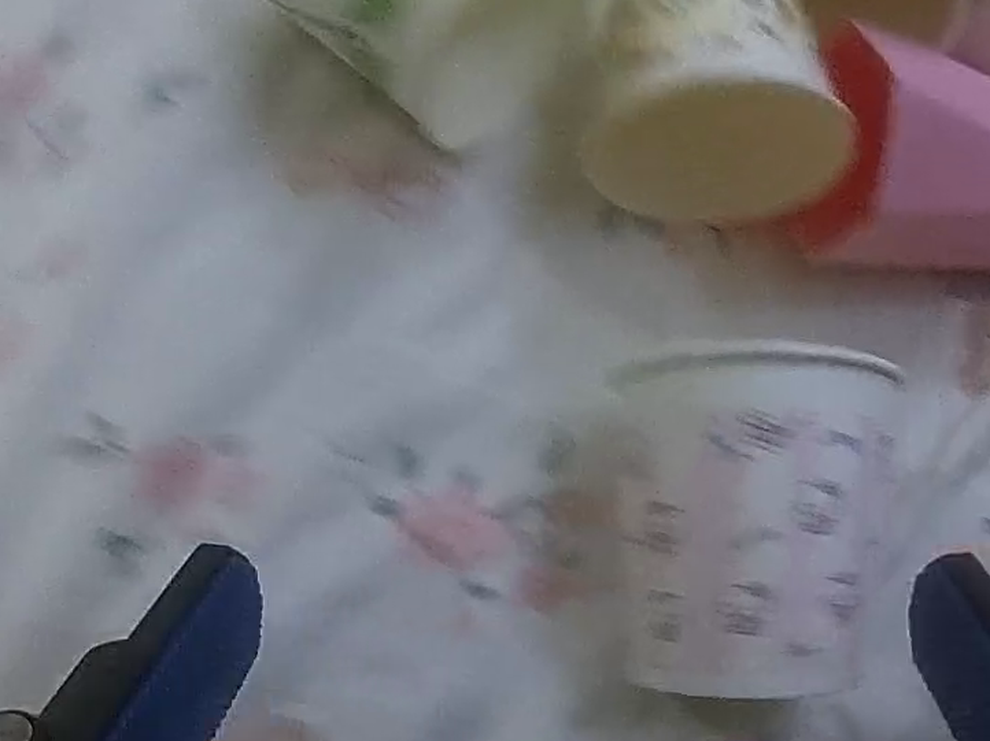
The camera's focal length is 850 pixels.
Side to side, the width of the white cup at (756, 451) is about 56 mm.
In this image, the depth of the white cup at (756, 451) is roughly 162 mm.
